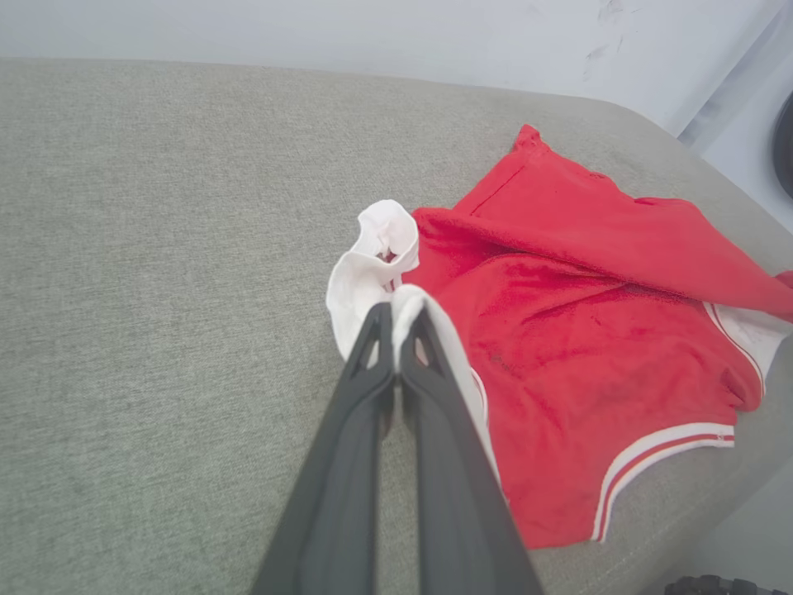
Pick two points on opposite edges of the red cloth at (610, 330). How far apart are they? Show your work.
Actual size ≈ 24.5 cm
Opposite edges: (488, 173), (699, 443)
Size in the image = √((699 - 488)² + (443 - 173)²) = 343 px
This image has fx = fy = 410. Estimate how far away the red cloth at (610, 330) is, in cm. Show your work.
Depth = focal length × actual size / size in the image = 410 × 24.5 / 343 = 29.3 cm
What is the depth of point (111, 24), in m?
0.459
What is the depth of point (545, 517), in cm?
18.3
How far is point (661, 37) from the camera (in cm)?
83.2
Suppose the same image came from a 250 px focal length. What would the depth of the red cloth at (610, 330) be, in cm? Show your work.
Depth = focal length × actual size / size in the image = 250 × 24.5 / 343 = 17.9 cm
